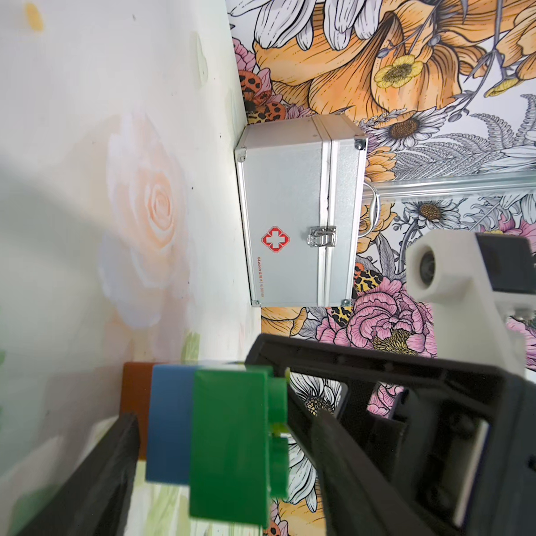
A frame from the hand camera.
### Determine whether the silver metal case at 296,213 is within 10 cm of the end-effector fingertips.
no

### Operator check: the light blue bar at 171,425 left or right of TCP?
left

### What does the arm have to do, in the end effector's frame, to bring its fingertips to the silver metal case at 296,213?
9.5 cm to the right, 4.6 cm down, 33.7 cm forward

